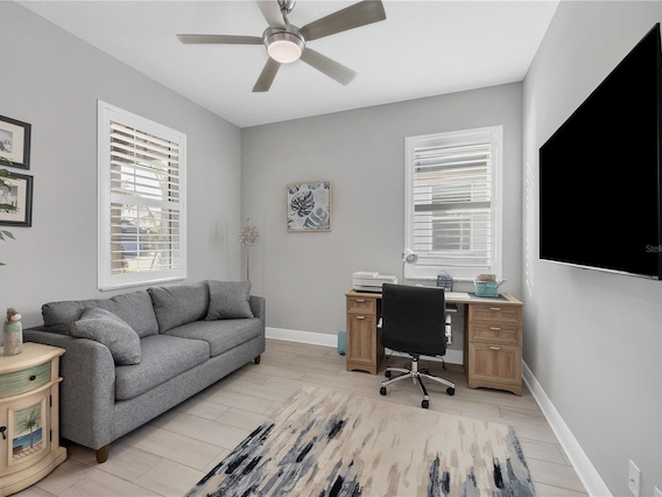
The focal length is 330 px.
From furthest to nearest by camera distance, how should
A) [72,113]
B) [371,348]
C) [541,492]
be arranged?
[371,348] → [72,113] → [541,492]

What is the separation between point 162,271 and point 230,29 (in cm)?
238

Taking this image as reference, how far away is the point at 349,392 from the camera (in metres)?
2.88

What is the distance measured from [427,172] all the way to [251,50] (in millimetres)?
2207

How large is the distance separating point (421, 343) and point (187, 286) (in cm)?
235

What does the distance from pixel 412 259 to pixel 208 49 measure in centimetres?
275

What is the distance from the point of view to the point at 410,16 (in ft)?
7.90

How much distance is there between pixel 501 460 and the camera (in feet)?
6.61

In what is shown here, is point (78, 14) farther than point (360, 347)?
No

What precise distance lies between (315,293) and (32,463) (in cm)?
295

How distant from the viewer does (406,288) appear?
274 cm

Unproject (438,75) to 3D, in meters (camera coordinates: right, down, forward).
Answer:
(1.05, -1.69, 3.25)

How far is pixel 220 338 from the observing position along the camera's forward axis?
2.85m

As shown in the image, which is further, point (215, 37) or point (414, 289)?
point (414, 289)

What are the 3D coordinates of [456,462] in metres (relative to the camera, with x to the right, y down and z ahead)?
(0.74, 1.27, 1.98)

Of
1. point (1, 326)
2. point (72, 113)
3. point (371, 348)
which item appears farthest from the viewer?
point (371, 348)

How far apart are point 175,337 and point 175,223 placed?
1417 millimetres

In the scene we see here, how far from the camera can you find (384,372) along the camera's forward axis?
3.38 meters

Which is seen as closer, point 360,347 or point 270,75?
point 270,75

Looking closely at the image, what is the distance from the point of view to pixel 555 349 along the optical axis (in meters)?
2.41

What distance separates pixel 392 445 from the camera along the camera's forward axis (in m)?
2.12

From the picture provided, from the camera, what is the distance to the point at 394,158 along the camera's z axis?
388cm

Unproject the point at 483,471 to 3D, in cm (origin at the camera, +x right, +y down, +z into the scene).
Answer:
(86, 127, 191)
